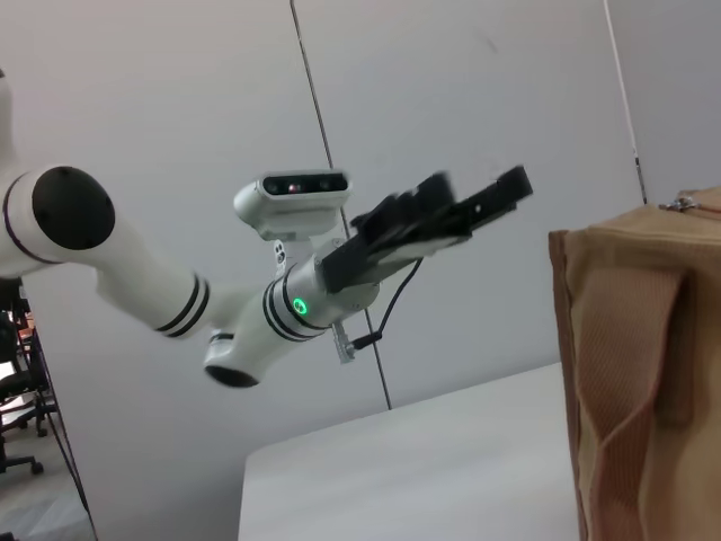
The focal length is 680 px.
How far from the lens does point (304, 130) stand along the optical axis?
2.834 ft

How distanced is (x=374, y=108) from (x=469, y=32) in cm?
15.9

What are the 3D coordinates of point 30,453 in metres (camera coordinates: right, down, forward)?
(-1.830, 0.986, 3.743)

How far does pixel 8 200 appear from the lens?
0.477m

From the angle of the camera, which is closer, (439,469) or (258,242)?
(439,469)

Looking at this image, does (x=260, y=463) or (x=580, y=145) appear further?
(x=580, y=145)

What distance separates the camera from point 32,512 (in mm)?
2828

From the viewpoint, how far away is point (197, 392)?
86.1 centimetres

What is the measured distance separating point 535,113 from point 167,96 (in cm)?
47.2

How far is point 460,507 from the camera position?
575 mm

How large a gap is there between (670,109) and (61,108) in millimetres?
751

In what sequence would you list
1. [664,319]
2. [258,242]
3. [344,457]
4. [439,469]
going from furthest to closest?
[258,242] → [344,457] → [439,469] → [664,319]

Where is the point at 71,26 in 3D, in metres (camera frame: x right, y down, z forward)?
(-0.349, -0.290, 0.812)

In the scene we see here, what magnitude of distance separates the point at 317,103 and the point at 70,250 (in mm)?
452

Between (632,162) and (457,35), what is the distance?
11.50 inches

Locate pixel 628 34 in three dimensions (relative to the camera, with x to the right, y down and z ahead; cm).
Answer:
(33.7, -30.8, 89.2)

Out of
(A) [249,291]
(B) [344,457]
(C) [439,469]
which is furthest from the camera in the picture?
(B) [344,457]

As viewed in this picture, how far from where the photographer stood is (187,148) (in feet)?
2.765

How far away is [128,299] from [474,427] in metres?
0.404

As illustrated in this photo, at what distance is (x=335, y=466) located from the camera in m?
0.741

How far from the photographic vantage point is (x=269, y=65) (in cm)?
85.2

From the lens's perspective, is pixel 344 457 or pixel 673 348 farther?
pixel 344 457

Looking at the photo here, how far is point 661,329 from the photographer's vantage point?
0.238m
